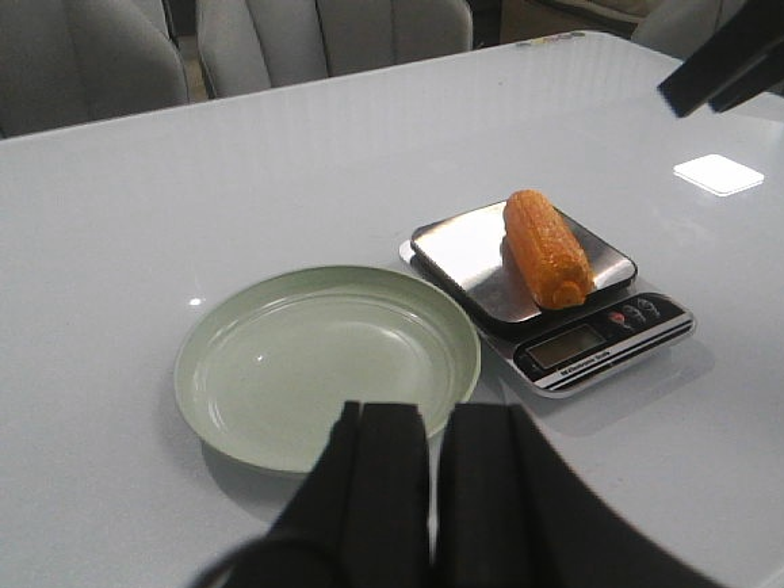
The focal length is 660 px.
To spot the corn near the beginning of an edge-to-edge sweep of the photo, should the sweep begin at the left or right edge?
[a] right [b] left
a
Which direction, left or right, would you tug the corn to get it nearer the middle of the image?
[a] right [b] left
b
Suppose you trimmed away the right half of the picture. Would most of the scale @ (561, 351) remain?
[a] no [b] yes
a
